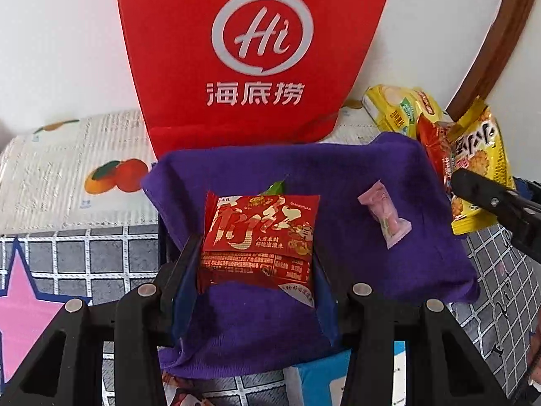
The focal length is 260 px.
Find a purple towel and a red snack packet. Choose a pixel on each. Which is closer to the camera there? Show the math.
Purple towel: at (245, 329), depth: about 18.7 cm
Red snack packet: at (258, 240), depth: about 10.0 cm
Comparison: 10.0 < 18.7
Answer: red snack packet
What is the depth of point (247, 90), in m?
0.233
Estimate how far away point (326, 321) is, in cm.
7.1
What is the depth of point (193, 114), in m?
0.247
